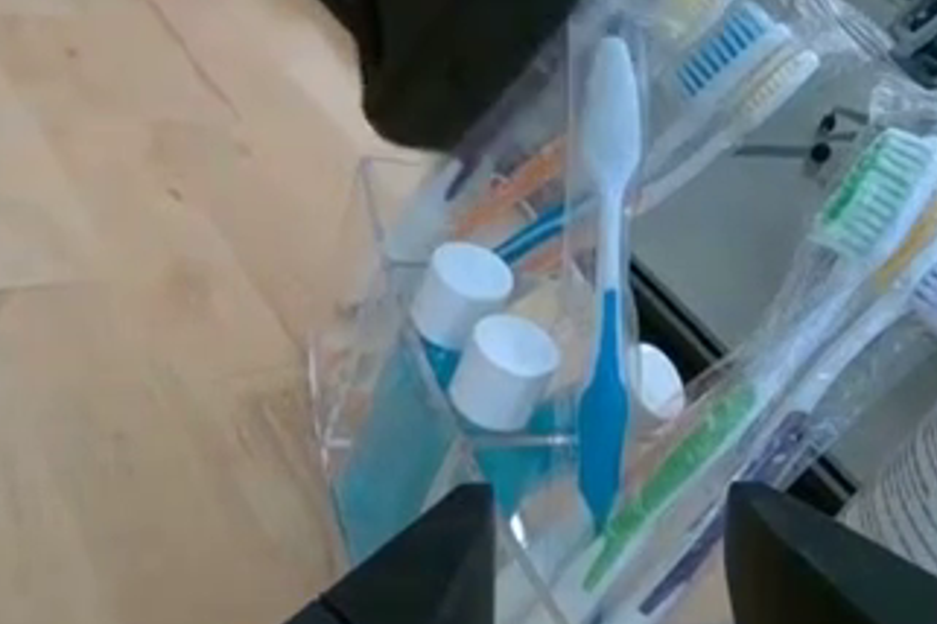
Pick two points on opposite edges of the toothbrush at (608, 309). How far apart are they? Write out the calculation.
True span ≈ 10.8 cm
Opposite edges: (608, 39), (608, 517)
Span in the image = 517 − 39 = 478 px
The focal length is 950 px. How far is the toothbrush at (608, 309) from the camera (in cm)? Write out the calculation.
Depth = focal length × true span / span in the image = 950 × 10.8 / 478 = 21.5 cm
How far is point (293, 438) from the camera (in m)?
0.309
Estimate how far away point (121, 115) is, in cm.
40.9
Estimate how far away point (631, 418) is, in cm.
22.0
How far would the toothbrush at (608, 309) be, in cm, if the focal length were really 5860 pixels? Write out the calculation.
Depth = focal length × true span / span in the image = 5860 × 10.8 / 478 = 132.4 cm
